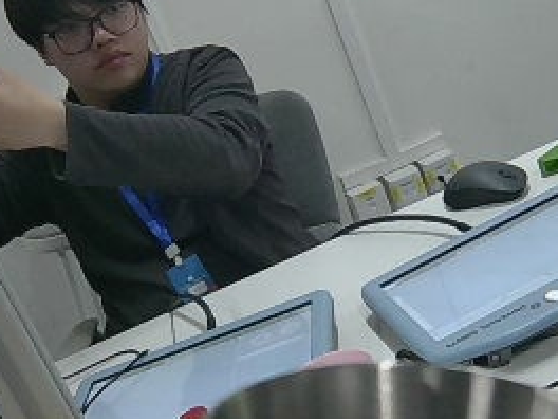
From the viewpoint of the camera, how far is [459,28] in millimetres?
2442

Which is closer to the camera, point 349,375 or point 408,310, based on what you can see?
point 349,375

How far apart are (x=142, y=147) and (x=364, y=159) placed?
4.281ft

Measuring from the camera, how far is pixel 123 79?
4.837ft

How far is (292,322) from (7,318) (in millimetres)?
537

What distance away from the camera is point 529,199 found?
1038mm

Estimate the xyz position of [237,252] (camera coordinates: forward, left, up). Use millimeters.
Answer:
(1494, 62, -66)

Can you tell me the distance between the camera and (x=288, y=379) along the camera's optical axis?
0.220m

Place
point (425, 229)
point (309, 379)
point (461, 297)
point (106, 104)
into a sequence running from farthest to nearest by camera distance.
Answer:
1. point (106, 104)
2. point (425, 229)
3. point (461, 297)
4. point (309, 379)

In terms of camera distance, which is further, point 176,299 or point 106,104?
point 106,104

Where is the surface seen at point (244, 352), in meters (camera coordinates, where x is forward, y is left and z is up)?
(0.981, 0.035, -0.143)

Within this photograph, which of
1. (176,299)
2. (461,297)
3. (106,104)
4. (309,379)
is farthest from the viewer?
(106,104)

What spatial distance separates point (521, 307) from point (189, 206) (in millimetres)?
729

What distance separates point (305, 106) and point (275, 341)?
0.729m

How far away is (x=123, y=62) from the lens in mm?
1461

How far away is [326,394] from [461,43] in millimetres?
2337

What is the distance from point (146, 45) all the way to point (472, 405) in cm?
136.0

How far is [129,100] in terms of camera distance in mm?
1522

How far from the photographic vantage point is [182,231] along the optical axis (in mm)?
1491

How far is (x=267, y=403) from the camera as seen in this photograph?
0.201m

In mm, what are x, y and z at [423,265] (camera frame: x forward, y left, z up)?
(999, -148, -57)

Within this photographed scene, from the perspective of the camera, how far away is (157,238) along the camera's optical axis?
1.483m
